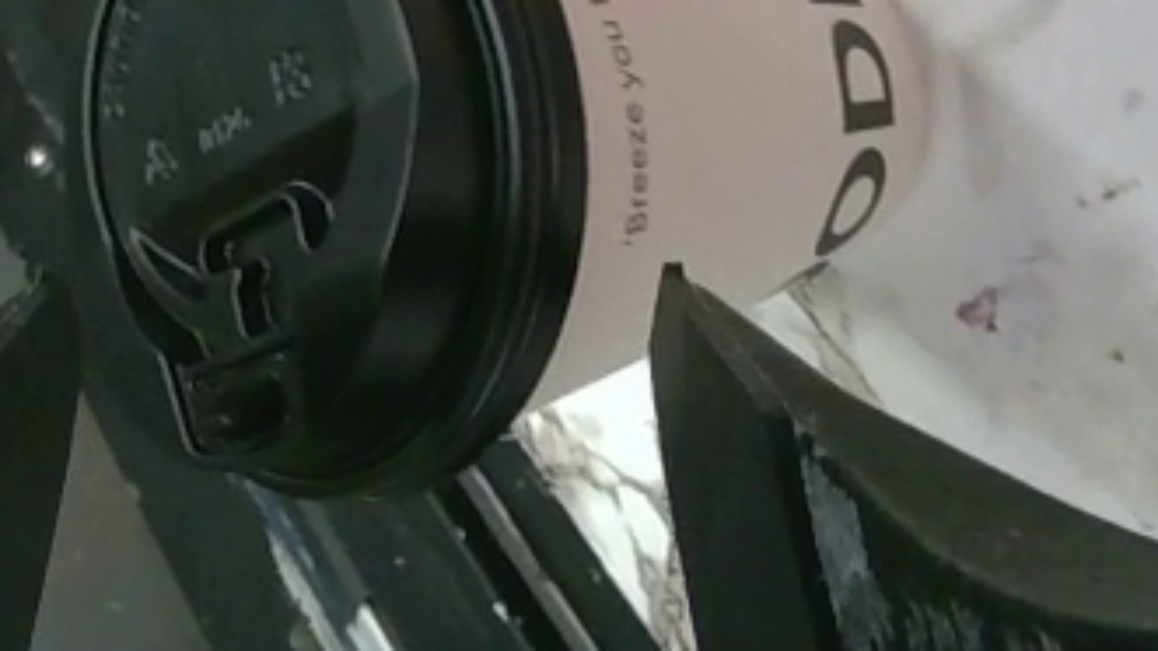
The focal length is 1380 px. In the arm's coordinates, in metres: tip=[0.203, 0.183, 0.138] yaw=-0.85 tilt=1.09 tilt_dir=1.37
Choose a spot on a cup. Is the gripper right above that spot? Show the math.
Cup: at (414, 110)
Going straight down, the gripper lands at: (388, 313)
Error right in the image: about 0.004 m
Error up in the image: about 0.022 m
Image right, in the arm's axes = (cos(yaw), sin(yaw)) = (cos(-0.85), sin(-0.85)) = (0.660, -0.751)
Image up, in the arm's axes = (-sin(yaw), cos(yaw)) = (0.751, 0.660)
Move = error right * image right + error up * image up = 0.004 * (0.660, -0.751) + 0.022 * (0.751, 0.660) = (0.019, 0.012) m
Target = tip + move = (0.203, 0.183) + (0.019, 0.012) = (0.222, 0.195) m
Distance to move = sqrt(0.019^2 + 0.012^2) = 0.022 m
Lined up (within 0.02 m)? 0.022 >= 0.02, so no
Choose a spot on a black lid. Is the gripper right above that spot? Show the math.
Black lid: at (334, 155)
Going straight down, the gripper lands at: (388, 313)
Error right in the image: about -0.012 m
Error up in the image: about 0.016 m
Image right, in the arm's axes = (cos(yaw), sin(yaw)) = (cos(-0.85), sin(-0.85)) = (0.660, -0.751)
Image up, in the arm's axes = (-sin(yaw), cos(yaw)) = (0.751, 0.660)
Move = error right * image right + error up * image up = -0.012 * (0.660, -0.751) + 0.016 * (0.751, 0.660) = (0.004, 0.020) m
Target = tip + move = (0.203, 0.183) + (0.004, 0.020) = (0.207, 0.203) m
Distance to move = sqrt(0.004^2 + 0.020^2) = 0.02040 m
Lined up (within 0.02 m)? 0.02040 >= 0.02, so no
